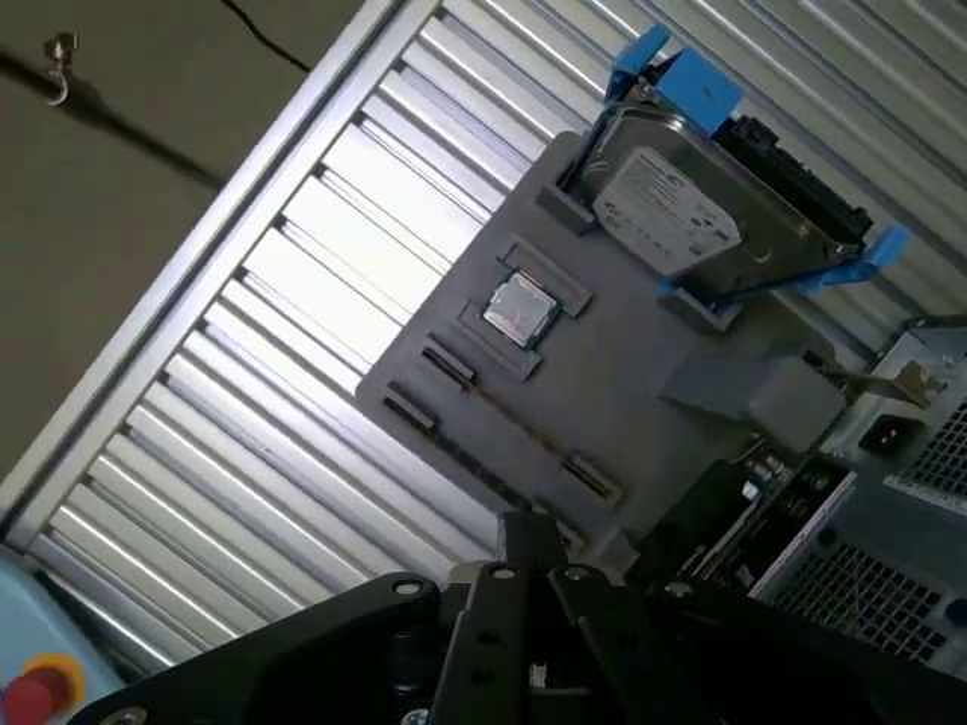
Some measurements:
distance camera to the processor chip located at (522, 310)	34 centimetres
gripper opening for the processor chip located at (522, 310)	4 centimetres
